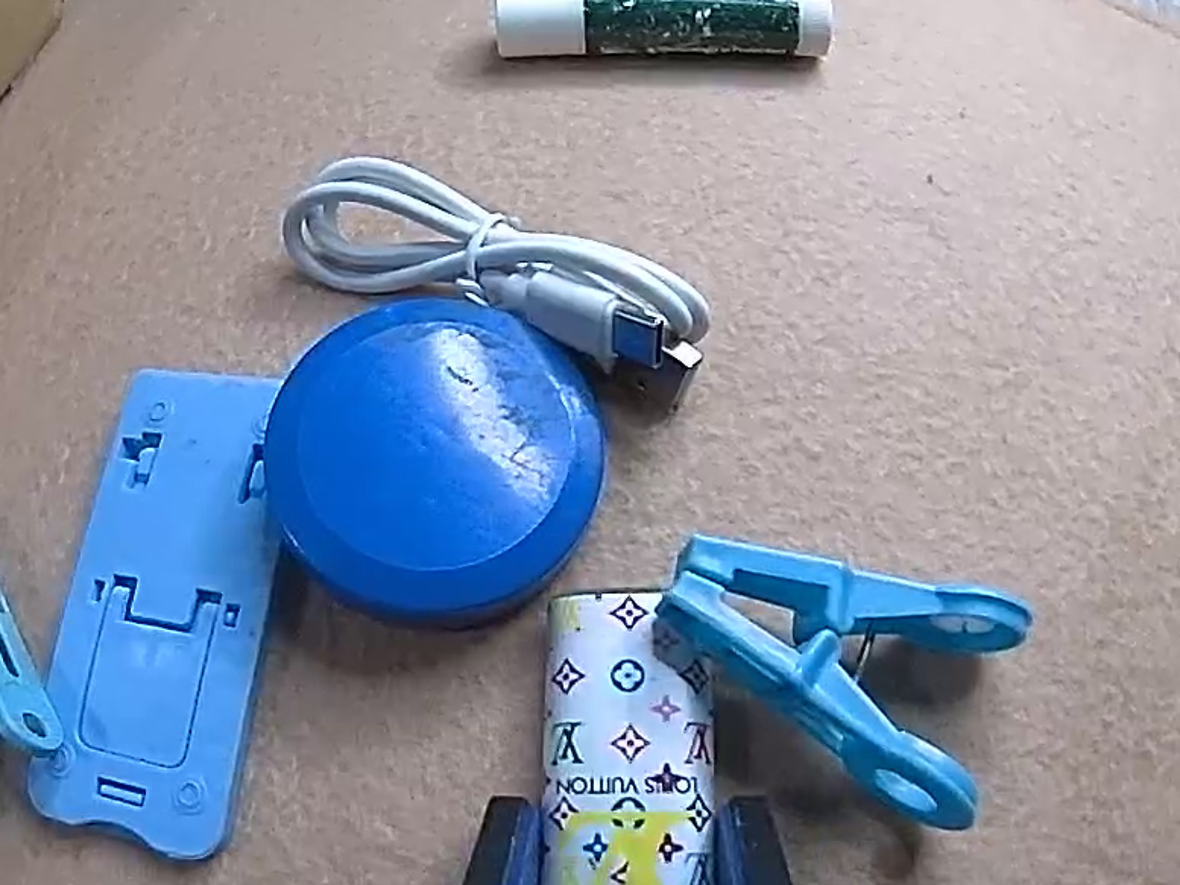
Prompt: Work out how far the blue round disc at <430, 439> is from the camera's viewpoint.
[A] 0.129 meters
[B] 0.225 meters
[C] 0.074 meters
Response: A

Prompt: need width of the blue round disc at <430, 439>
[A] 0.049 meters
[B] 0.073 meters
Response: A

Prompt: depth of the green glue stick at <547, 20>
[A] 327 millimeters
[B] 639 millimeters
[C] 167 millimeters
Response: C

